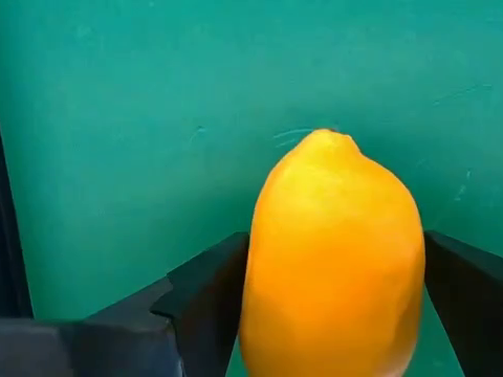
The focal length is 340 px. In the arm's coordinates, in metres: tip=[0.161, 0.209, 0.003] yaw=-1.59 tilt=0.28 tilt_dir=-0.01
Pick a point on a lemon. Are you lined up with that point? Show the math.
Lemon: at (329, 261)
Spot straight below the gripper: (332, 251)
Gap right in the image ~ -0.003 m
Gap up in the image ~ 0.005 m (measured parallel to the ground, though from here the point appears below the landing spot)
Image right, in the arm's axes = (cos(yaw), sin(yaw)) = (cos(-1.59), sin(-1.59)) = (-0.019, -1.000)
Image up, in the arm's axes = (-sin(yaw), cos(yaw)) = (1.000, -0.019)
Move = gap right * image right + gap up * image up = -0.003 * (-0.019, -1.000) + 0.005 * (1.000, -0.019) = (0.005, 0.003) m
Target = tip + move = (0.161, 0.209) + (0.005, 0.003) = (0.166, 0.212) m
Distance to move = sqrt(0.005**2 + 0.003**2) = 0.006 m
Lined up (within 0.02 m)? 0.006 < 0.02, so yes
